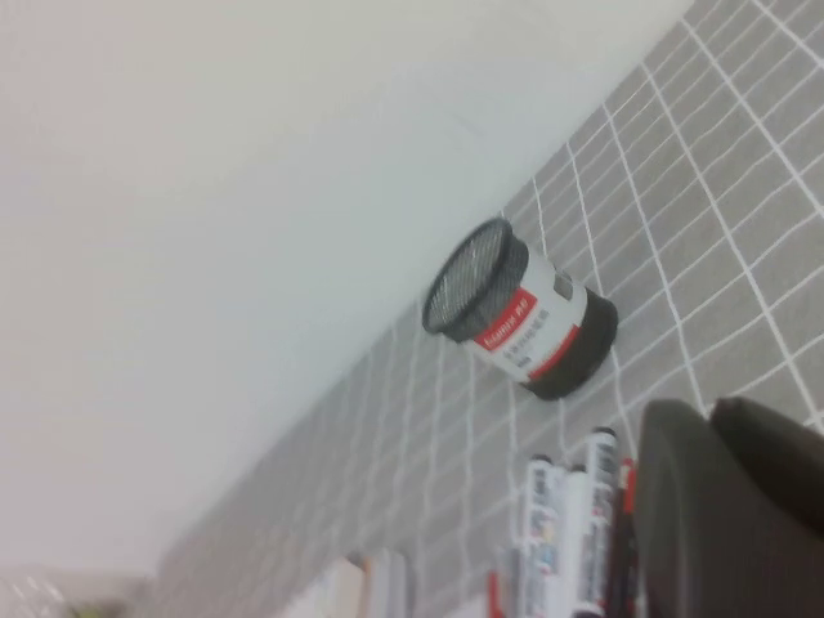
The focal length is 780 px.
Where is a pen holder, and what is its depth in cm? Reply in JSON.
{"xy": [523, 317], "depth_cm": 48.2}
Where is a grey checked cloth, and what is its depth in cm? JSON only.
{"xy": [720, 207], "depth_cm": 48.0}
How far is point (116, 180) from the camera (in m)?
0.827
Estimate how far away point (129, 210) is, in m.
0.848
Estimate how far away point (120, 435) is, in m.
1.066
